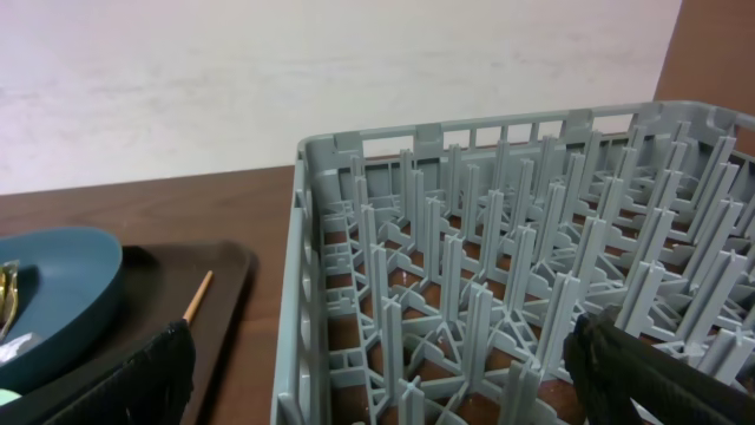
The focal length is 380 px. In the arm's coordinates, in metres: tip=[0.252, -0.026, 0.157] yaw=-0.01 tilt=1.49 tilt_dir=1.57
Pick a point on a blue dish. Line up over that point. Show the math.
Blue dish: at (69, 255)
Going straight down, the gripper lands: below the image
Gap right in the image: about -0.319 m
Gap up in the image: about 0.241 m
Image right, in the arm's axes = (cos(yaw), sin(yaw)) = (cos(-0.01), sin(-0.01)) = (1.000, -0.010)
Image up, in the arm's axes = (-sin(yaw), cos(yaw)) = (0.010, 1.000)
Move = gap right * image right + gap up * image up = -0.319 * (1.000, -0.010) + 0.241 * (0.010, 1.000) = (-0.317, 0.244) m
Goal = tip + move = (0.252, -0.026) + (-0.317, 0.244) = (-0.065, 0.218) m
Length of the move = sqrt((-0.317)^2 + 0.244^2) = 0.400 m
Lined up before moving (within 0.02 m)? 0.400 >= 0.02, so no
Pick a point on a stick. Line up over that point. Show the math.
Stick: at (208, 276)
Going straight down, the gripper lands: below the image
Gap right in the image: about -0.177 m
Gap up in the image: about 0.226 m
Image right, in the arm's axes = (cos(yaw), sin(yaw)) = (cos(-0.01), sin(-0.01)) = (1.000, -0.010)
Image up, in the arm's axes = (-sin(yaw), cos(yaw)) = (0.010, 1.000)
Move = gap right * image right + gap up * image up = -0.177 * (1.000, -0.010) + 0.226 * (0.010, 1.000) = (-0.175, 0.228) m
Goal = tip + move = (0.252, -0.026) + (-0.175, 0.228) = (0.077, 0.202) m
Length of the move = sqrt((-0.175)^2 + 0.228^2) = 0.287 m
Lined up before moving (within 0.02 m)? 0.287 >= 0.02, so no
